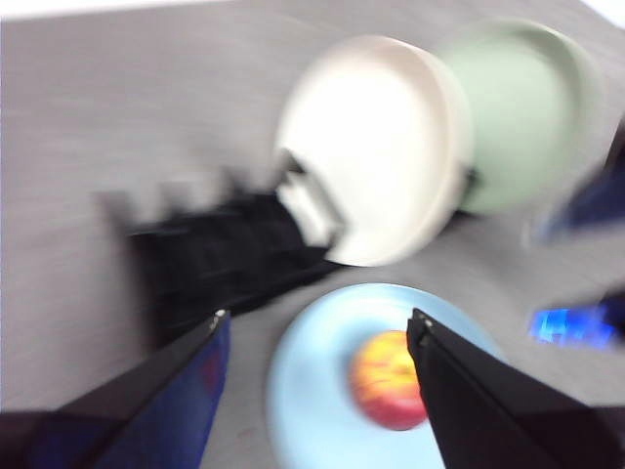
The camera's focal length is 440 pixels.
* **range to the apple at <391, 392> (cm):** 9
* **distance from camera to the rack at <226, 265> (cm):** 41
* **the surface at <280, 52> camera distance (cm):** 65
* **farthest of the surface at <293, 147> and the plate at <312, 392>:** surface at <293, 147>
* **the plate at <312, 392> → the rack at <226, 265> length (cm):** 14
* **the apple at <391, 392> distance from the surface at <393, 227> (cm):** 31
